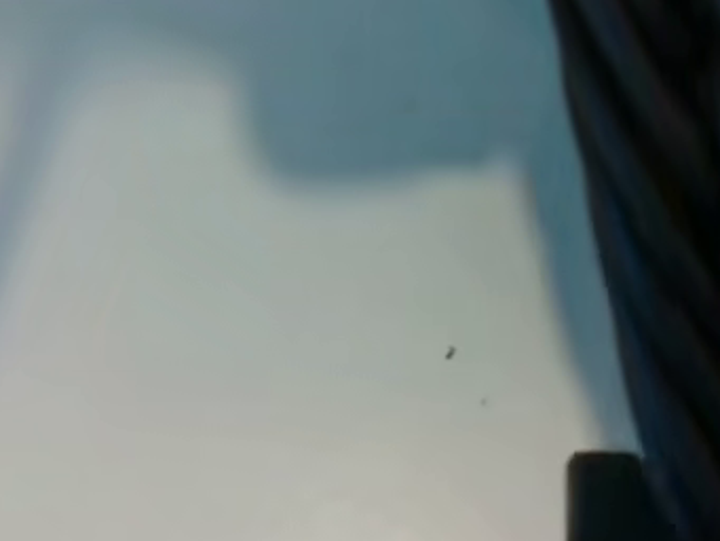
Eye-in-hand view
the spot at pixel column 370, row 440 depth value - 26.4 cm
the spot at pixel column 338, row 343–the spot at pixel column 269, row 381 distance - 1.8 cm
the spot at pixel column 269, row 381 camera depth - 26.1 cm
